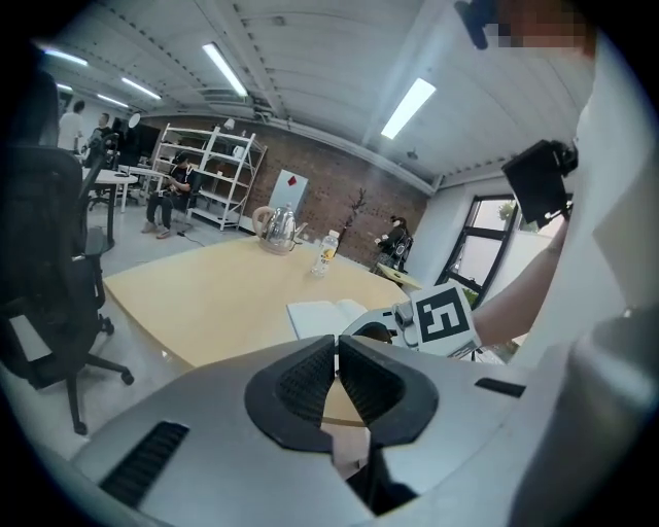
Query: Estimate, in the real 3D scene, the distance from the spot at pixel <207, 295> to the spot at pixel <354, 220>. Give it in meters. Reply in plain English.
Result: distance from the spot at pixel <207, 295> to the spot at pixel <354, 220> is roughly 3.28 m
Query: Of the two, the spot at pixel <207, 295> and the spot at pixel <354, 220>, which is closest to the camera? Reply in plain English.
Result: Of the spot at pixel <354, 220> and the spot at pixel <207, 295>, the one nearer the lens is the spot at pixel <207, 295>.
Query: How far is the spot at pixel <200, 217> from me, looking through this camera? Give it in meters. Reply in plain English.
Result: The spot at pixel <200, 217> lies at roughly 2.75 m from the camera.
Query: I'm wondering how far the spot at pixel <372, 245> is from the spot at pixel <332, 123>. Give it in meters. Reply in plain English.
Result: Taking depth into account, the spot at pixel <332, 123> and the spot at pixel <372, 245> are 2.72 m apart.
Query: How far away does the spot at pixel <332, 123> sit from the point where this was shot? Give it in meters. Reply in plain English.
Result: In this image, the depth of the spot at pixel <332, 123> is roughly 2.46 m.
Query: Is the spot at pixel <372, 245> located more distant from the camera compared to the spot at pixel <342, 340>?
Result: Yes.
